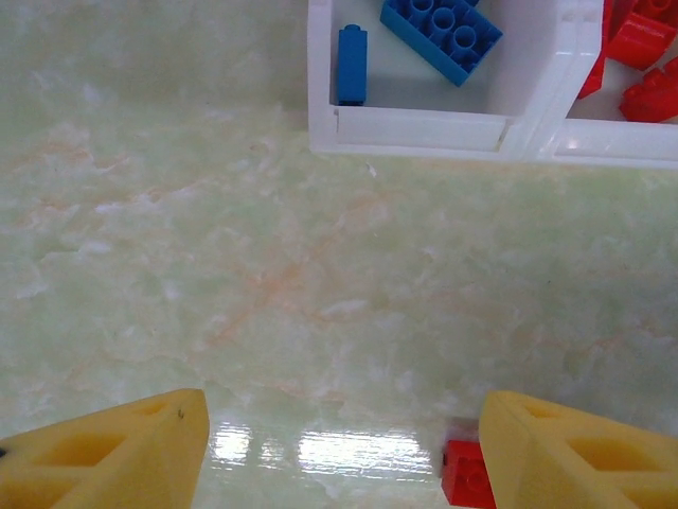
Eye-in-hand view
<question>If the small blue brick at pixel (352, 50) were exchanged with the red lego at pixel (467, 488), would the small blue brick at pixel (352, 50) have to travel rightward in the camera's view?</question>
<answer>yes</answer>
<question>A point further along the ray from the red lego at pixel (467, 488) past the small blue brick at pixel (352, 50) lies on which side of the small blue brick at pixel (352, 50), left or right?</question>
<answer>left</answer>
